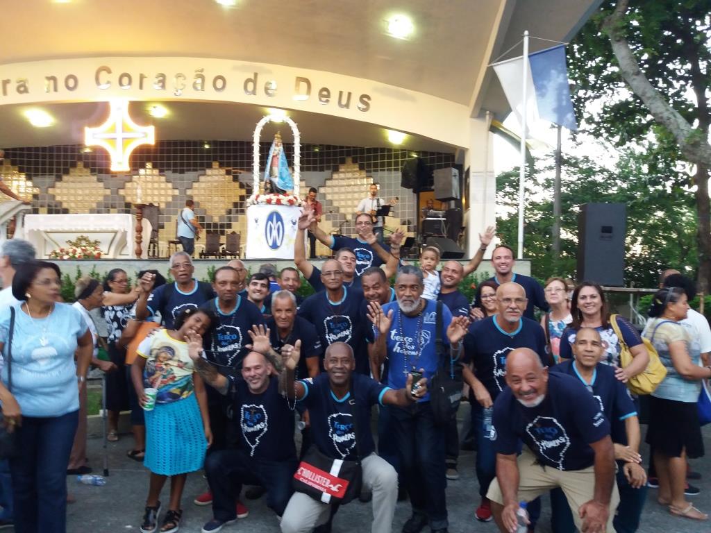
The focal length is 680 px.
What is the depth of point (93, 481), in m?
5.398
